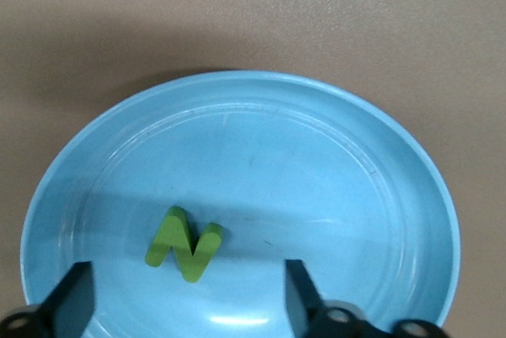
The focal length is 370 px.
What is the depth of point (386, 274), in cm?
18.2
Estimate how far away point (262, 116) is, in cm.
16.1
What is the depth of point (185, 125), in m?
0.162
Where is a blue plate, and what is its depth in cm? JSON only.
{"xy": [307, 174], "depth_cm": 17.1}
